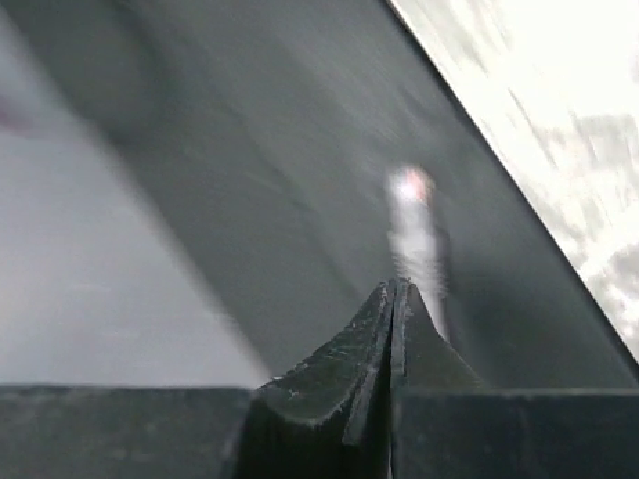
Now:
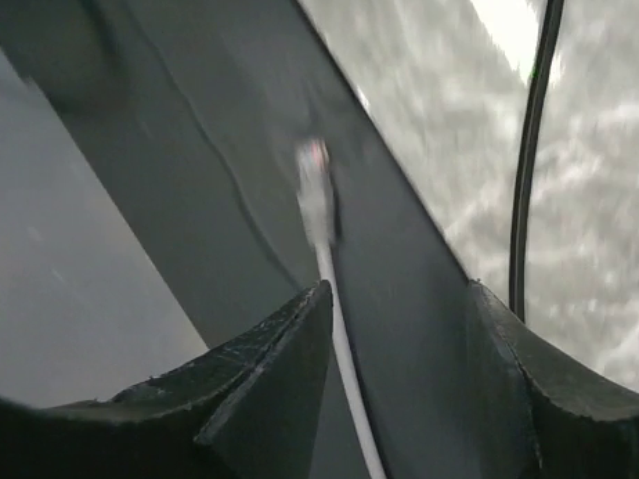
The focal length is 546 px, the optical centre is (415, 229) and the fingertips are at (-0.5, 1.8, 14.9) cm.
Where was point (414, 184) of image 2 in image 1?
[539, 212]
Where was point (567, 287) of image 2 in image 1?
out of view
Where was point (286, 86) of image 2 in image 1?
[366, 94]
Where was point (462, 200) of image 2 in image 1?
[602, 229]
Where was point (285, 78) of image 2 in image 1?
[363, 83]
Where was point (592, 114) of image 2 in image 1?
out of view
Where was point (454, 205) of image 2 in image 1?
[591, 236]
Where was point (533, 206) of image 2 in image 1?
out of view
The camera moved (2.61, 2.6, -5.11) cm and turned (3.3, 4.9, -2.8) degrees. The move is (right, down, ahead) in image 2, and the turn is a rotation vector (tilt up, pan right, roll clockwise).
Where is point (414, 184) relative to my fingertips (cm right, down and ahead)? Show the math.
Same point in image 1: (539, 212)
Lens distortion: small
Without the rotation = (539, 212) rotated by (-3.3, -4.9, 2.8) degrees = (491, 248)
Disparity in x = 491 - 414 = 77 px
Pixels from centre = 491 - 415 = 76 px
Depth = (focal length × move right - pixels from centre × move ahead) / disparity = (546 × 2.61 - 76 × (-5.11)) / 77 = (1425.06 - (-388.36)) / 77 = 1813.42 / 77 = 23.6 cm
Right of the camera = (x - centre x) × depth / focal length = (414 - 415) × 23.6 / 546 = 0.0 cm
Down from the camera = (y - centre y) × depth / focal length = (184 - 229) × 23.6 / 546 = -1.9 cm
From the fingertips = (right, down, depth) - fingertips = (0.0, -1.9, 23.6) - (-0.5, 1.8, 14.9) = (0.5, -3.7, 8.7) cm
Between the fingers? no
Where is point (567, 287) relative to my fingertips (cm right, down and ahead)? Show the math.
Same point in image 1: out of view, so can't triangulate
Estimated depth ≈ 23.7 cm
Right of the camera = (x - centre x) × depth / focal length = (567 - 415) × 23.7 / 546 = 6.6 cm
Down from the camera = (y - centre y) × depth / focal length = (287 - 229) × 23.7 / 546 = 2.5 cm
From the fingertips = (right, down, depth) - fingertips = (6.6, 2.5, 23.7) - (-0.5, 1.8, 14.9) = (7.1, 0.7, 8.8) cm
Between the fingers? no
